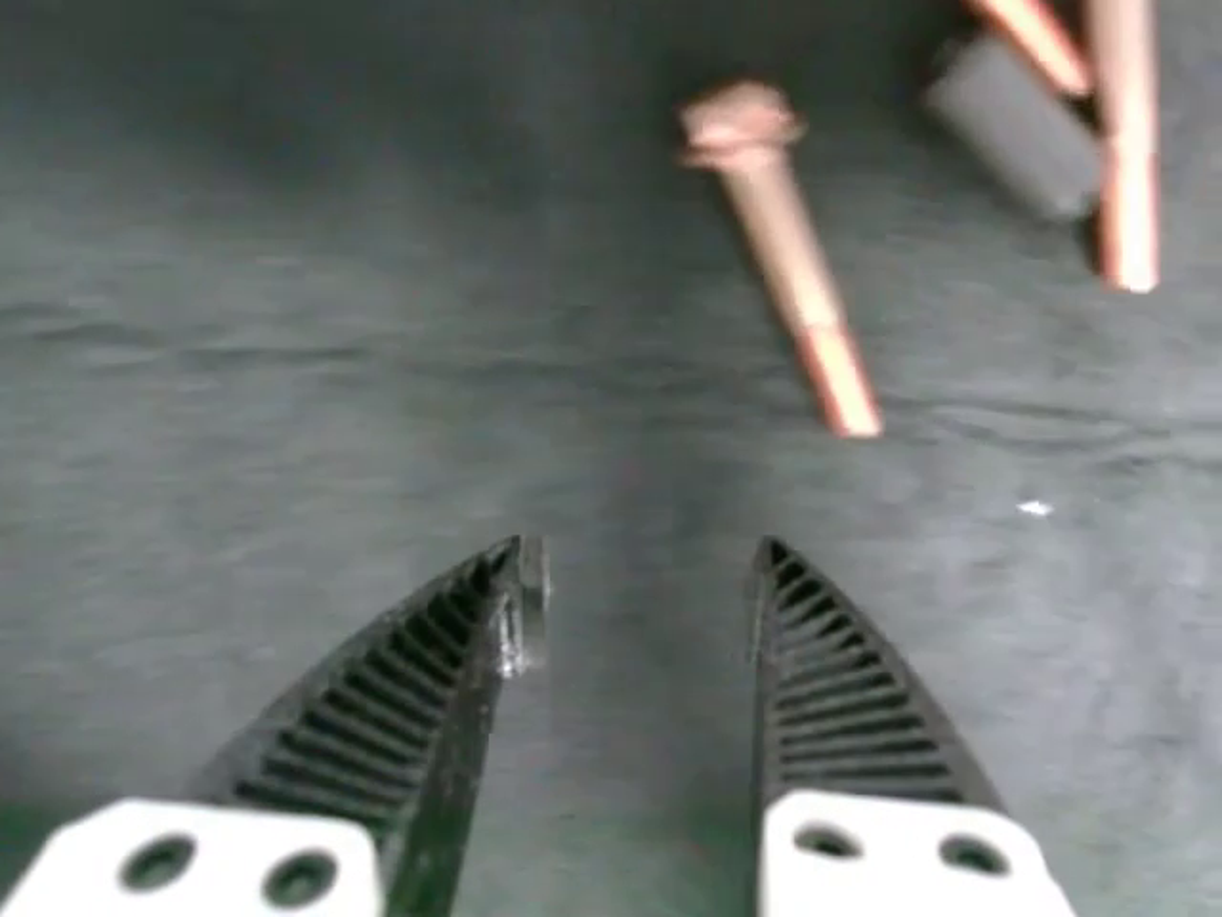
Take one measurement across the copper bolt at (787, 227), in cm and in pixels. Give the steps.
Real span ≈ 6.6 cm
Edge pixels: (715, 92), (866, 373)
Span in pixels = √((866 - 715)² + (373 - 92)²) = 319 px
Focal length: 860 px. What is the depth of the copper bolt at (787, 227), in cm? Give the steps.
Depth = focal length × real span / span in pixels = 860 × 6.6 / 319 = 17.8 cm
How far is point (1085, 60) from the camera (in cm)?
16.0
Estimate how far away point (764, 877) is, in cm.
7.2
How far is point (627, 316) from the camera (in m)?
0.181
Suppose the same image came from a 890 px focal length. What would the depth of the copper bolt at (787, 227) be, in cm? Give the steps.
Depth = focal length × real span / span in pixels = 890 × 6.6 / 319 = 18.4 cm
